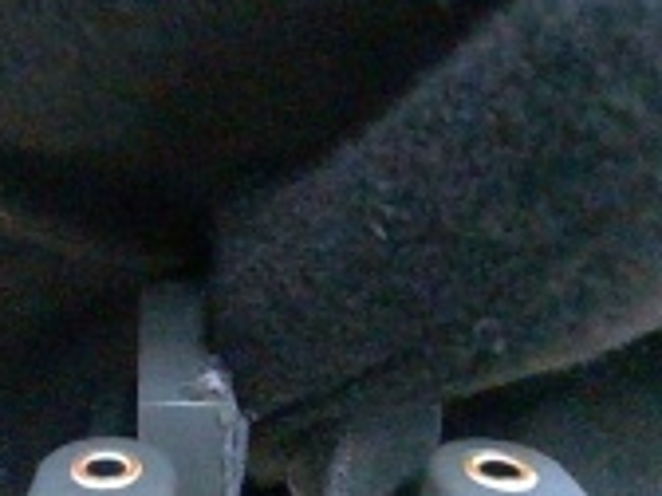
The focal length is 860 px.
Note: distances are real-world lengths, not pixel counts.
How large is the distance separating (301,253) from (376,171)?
1.0cm

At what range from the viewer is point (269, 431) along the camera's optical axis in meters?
0.085

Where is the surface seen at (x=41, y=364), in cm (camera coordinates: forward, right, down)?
(11.3, -4.0, 1.6)

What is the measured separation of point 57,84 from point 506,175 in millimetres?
46

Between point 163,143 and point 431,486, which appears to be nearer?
point 431,486

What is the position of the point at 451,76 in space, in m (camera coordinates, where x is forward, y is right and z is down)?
(0.089, 0.011, -0.017)

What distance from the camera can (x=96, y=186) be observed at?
0.324ft

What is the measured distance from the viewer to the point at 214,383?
0.259ft

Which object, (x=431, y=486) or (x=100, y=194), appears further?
(x=100, y=194)

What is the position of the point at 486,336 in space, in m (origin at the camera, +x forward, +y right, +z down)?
(0.077, 0.013, 0.008)

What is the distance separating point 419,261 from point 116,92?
3.6 centimetres

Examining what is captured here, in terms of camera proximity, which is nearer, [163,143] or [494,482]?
[494,482]

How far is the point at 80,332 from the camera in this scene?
0.109m

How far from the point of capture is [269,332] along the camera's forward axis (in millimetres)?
81

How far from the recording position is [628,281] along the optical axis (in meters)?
0.089

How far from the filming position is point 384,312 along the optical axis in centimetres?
7.8

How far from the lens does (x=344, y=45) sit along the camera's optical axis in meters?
0.088

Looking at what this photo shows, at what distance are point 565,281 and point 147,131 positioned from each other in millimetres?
46

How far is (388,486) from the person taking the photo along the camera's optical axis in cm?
8.3
